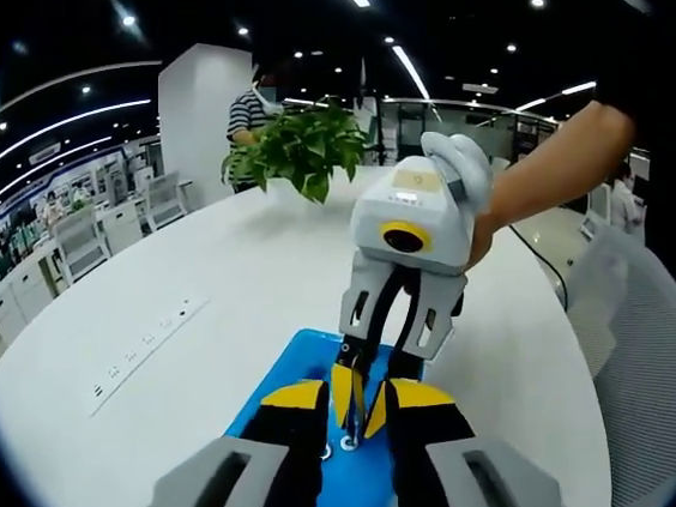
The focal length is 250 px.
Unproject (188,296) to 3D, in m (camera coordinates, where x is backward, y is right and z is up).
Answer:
(-0.393, -0.269, -0.073)

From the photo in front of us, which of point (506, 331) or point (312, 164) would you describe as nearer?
point (506, 331)

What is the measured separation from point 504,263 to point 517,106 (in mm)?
6100

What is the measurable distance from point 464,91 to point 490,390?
6170mm

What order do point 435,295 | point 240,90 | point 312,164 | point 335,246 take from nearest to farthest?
point 435,295, point 335,246, point 312,164, point 240,90

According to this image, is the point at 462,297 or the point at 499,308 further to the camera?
the point at 499,308

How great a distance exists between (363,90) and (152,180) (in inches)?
86.10

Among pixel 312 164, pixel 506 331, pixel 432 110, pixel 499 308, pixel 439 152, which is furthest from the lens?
pixel 432 110

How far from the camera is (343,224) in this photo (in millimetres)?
662

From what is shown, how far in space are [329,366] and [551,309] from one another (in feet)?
1.143

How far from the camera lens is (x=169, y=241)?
67.6 cm

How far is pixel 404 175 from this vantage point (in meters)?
0.132

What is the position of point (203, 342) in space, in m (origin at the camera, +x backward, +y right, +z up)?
(-0.293, -0.185, -0.117)

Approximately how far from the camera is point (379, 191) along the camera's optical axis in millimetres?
131

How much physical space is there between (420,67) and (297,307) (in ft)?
17.243

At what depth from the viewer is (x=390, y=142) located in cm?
571.3

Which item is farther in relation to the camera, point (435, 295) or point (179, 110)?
point (179, 110)

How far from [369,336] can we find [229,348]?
8.15 inches

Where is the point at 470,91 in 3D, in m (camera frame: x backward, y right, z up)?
(-4.253, 2.868, 3.704)

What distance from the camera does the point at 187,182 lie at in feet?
7.840

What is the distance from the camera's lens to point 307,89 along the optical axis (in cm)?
450.1

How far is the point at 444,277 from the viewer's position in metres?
0.162

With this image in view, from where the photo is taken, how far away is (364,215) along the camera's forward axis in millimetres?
136
